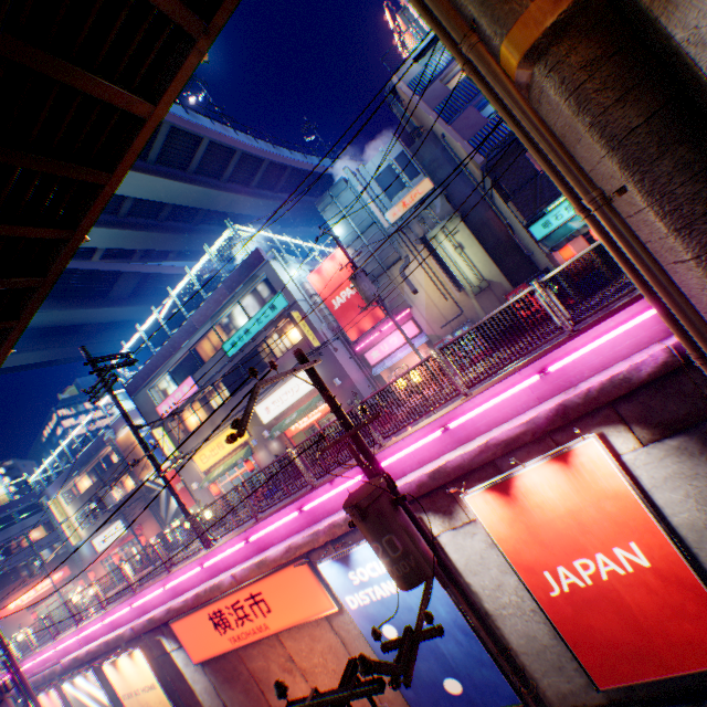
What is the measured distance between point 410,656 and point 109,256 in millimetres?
37698

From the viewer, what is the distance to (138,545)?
122ft

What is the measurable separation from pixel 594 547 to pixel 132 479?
1553 inches

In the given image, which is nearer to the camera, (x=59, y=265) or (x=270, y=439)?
(x=59, y=265)

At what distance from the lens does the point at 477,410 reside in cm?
749

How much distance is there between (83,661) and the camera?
1446cm

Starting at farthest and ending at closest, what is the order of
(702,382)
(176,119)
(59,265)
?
(176,119) > (59,265) > (702,382)

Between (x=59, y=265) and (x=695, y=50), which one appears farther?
(x=59, y=265)

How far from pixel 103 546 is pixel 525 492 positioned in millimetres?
45481

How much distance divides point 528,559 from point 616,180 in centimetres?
660

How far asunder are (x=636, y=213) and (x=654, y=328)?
294 centimetres

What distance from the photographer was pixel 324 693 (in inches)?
147

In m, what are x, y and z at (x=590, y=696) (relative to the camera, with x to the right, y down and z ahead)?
(5.04, 7.29, 7.51)

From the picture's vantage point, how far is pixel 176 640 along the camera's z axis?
40.3 ft

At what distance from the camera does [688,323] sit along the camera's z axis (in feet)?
14.3

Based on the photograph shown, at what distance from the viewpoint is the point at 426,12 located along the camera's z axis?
5.27m

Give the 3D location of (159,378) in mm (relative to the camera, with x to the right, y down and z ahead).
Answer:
(-14217, 1823, 25922)

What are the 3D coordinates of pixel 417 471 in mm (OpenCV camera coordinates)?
(1474, 2730, 8203)

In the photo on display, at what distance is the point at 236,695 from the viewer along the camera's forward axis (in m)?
11.7

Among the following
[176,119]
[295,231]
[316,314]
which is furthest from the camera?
[295,231]

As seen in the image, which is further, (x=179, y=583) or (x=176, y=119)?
(x=176, y=119)

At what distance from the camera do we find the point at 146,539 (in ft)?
108

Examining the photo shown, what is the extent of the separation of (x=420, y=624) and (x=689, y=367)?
6.08m
